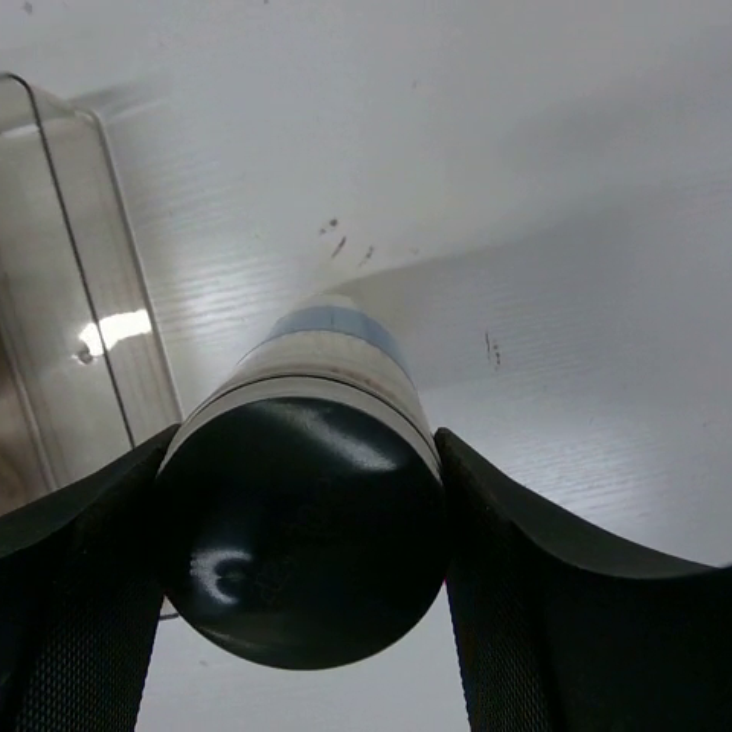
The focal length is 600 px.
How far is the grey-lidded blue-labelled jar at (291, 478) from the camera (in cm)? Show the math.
Physical size ≈ 5.7 cm
Edge pixels: (206, 401), (429, 604)
Apparent size = sqrt((429 - 206)^2 + (604 - 401)^2) = 302 px
Distance from the camera = focal length * physical size / apparent size = 600 * 5.7 / 302 = 11.3 cm
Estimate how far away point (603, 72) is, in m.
0.266
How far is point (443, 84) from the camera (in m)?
0.271
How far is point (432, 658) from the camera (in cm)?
32.3
